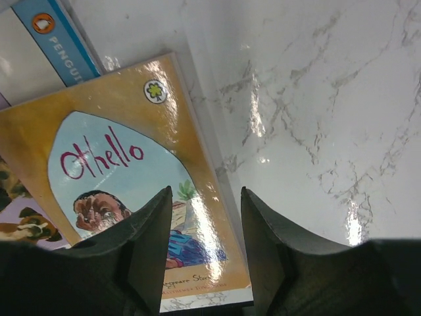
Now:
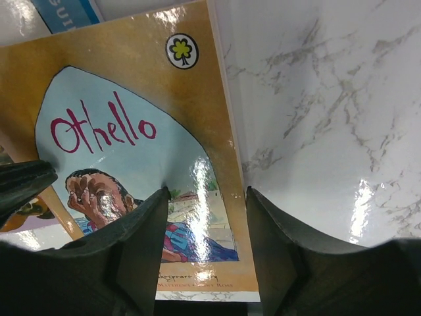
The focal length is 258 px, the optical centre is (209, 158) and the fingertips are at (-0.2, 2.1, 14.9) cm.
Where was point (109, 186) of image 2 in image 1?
[110, 203]
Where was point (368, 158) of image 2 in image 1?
[308, 154]
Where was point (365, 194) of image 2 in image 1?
[313, 183]
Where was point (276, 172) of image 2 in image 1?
[242, 173]
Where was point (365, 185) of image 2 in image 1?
[311, 176]
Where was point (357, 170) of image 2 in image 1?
[302, 164]
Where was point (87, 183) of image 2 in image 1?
[92, 203]
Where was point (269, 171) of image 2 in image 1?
[237, 173]
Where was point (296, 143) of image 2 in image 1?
[252, 148]
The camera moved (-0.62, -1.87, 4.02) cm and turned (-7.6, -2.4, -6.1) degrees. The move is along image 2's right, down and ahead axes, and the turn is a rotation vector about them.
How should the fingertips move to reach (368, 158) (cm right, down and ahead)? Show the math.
Match in image 1: (308, 154)
Lens distortion: small
With the camera's turn undone = (308, 154) rotated by (7.6, 2.4, 6.1) degrees = (323, 131)
Parallax in x = 323 - 368 = -45 px
Pixels from centre = 323 - 209 = 114 px
Depth = (focal length * move right - pixels from centre * move ahead) / parallax = (258 * (-0.62) - 114 * 4.02) / (-45) = (-159.96 - 458.28) / (-45) = -618.24 / (-45) = 13.7 cm
Right of the camera ~ 8.6 cm
Down from the camera ~ 0.0 cm
Offset = (right, down, depth) - fingertips = (8.6, 0.0, 13.7) - (-0.2, 2.1, 14.9) = (8.8, -2.1, -1.2) cm
Would the fingertips close on that exact spot? no
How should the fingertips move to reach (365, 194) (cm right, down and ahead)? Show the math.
Match in image 1: (313, 183)
Lens distortion: small
With the camera's turn undone = (313, 183) rotated by (7.6, 2.4, 6.1) degrees = (324, 160)
Parallax in x = 324 - 365 = -41 px
Pixels from centre = 324 - 209 = 115 px
Depth = (focal length * move right - pixels from centre * move ahead) / parallax = (258 * (-0.62) - 115 * 4.02) / (-41) = (-159.96 - 462.3) / (-41) = -622.26 / (-41) = 15.2 cm
Right of the camera = (x - centre x) * depth / focal length = (365 - 209) * 15.2 / 258 = 9.2 cm
Down from the camera = (y - centre y) * depth / focal length = (194 - 158) * 15.2 / 258 = 2.1 cm
Offset = (right, down, depth) - fingertips = (9.2, 2.1, 15.2) - (-0.2, 2.1, 14.9) = (9.4, 0.0, 0.3) cm
Would the fingertips close on that exact spot? no
